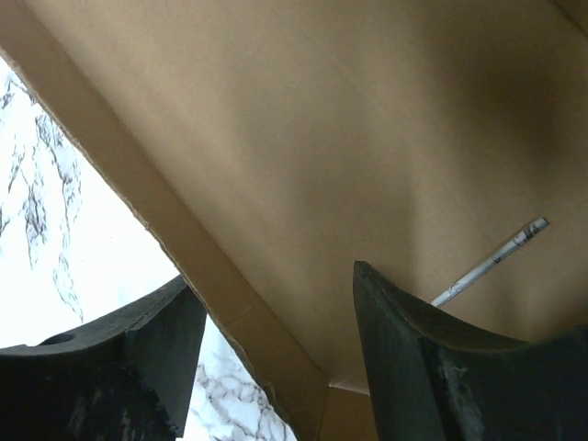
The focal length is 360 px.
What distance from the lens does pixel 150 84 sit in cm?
16.6

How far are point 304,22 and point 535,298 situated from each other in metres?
0.15

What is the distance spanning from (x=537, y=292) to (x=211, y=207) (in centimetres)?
14.0

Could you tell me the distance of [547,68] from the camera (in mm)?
135

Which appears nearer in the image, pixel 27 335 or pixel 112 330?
pixel 112 330

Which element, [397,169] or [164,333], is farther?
[397,169]

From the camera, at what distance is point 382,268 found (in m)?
0.15

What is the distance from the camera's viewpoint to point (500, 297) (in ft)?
0.47

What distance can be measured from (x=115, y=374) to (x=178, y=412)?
43mm

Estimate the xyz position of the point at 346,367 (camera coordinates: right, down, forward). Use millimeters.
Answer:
(23, 65, 162)

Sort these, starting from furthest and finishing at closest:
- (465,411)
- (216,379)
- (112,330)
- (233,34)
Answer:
(216,379) > (233,34) > (112,330) > (465,411)

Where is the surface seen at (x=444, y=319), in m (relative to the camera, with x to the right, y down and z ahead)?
(0.035, 0.023, 0.085)

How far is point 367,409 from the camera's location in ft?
0.51

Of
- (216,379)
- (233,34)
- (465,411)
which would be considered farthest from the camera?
(216,379)

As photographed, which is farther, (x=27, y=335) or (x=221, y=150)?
(x=27, y=335)

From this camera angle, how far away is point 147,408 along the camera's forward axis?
0.277 ft

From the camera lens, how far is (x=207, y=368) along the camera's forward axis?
0.18m

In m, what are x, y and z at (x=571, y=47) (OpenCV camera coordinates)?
(0.102, -0.065, 0.132)

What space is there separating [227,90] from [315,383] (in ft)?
0.45

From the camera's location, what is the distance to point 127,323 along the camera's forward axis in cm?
8.4

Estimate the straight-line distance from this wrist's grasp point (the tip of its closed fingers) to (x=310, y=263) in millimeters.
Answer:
16

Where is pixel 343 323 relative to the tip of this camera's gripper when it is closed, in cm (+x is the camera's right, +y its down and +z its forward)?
(2.6, 2.5, 1.1)

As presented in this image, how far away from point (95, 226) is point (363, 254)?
0.460 feet

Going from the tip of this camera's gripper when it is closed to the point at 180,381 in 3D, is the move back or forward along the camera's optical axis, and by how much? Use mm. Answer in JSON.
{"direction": "back", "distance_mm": 43}

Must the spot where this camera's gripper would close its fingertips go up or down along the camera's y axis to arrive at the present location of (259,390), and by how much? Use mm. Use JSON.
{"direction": "down", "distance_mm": 64}

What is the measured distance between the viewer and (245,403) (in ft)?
0.59
